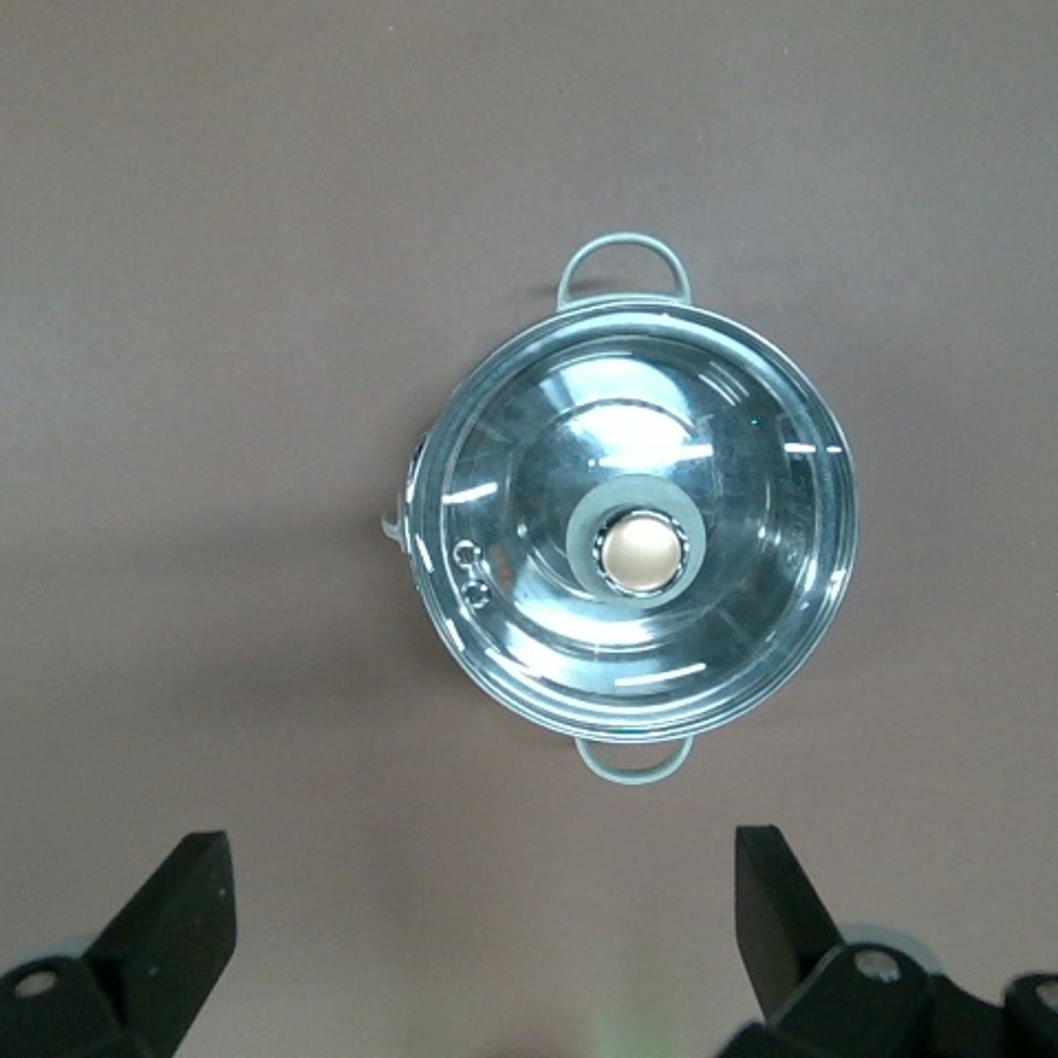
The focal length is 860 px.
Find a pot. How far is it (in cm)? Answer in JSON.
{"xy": [627, 547], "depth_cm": 40.7}
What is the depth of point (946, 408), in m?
0.567
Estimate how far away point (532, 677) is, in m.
0.491
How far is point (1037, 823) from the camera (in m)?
0.621
